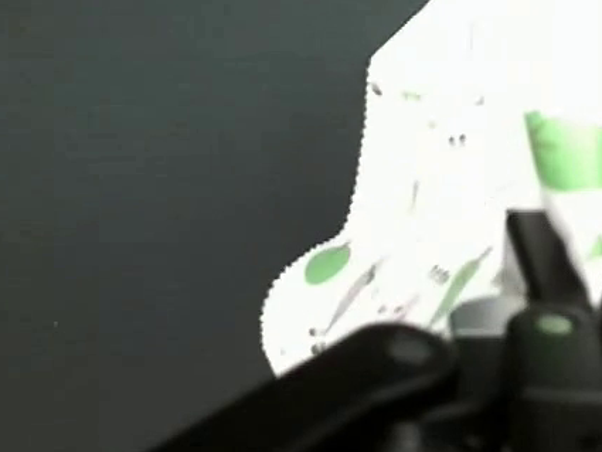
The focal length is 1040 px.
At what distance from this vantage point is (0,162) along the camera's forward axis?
397 mm

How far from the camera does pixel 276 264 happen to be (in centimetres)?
36.3

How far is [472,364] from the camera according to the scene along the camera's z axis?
12.8 centimetres

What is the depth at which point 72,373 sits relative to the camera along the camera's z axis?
41.2cm

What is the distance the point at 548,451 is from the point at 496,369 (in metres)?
0.032

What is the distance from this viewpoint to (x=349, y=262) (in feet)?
0.593

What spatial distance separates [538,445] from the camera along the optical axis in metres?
0.096

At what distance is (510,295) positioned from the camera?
0.155 meters

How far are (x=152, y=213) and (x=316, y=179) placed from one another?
0.217ft

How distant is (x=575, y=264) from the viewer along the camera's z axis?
146mm

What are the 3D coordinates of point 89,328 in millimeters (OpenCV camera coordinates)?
(-79, 38, 403)

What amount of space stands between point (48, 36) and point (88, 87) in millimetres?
23

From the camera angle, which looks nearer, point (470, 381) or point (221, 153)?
point (470, 381)

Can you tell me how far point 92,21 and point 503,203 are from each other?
0.766 ft

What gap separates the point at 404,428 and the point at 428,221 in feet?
0.206

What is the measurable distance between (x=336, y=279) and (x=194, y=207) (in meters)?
0.193

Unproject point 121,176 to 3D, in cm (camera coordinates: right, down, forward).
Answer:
(-6.4, -1.8, 37.8)

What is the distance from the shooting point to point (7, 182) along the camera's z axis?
1.308 ft

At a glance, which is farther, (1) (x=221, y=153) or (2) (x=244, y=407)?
(1) (x=221, y=153)

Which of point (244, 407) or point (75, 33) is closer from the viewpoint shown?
point (244, 407)

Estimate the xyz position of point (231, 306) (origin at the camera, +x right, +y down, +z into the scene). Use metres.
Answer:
(-0.024, 0.028, 0.375)
